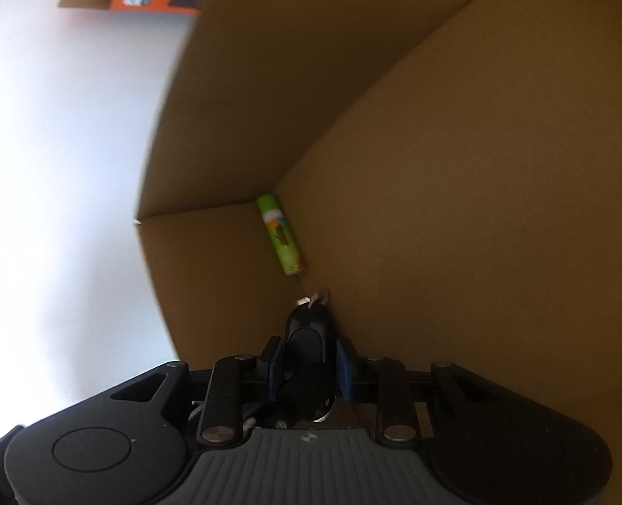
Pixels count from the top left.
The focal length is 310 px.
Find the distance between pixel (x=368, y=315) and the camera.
7.4 inches.
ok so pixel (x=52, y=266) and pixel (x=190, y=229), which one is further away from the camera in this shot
Pixel (x=52, y=266).
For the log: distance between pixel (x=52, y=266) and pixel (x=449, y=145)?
30.1 inches.
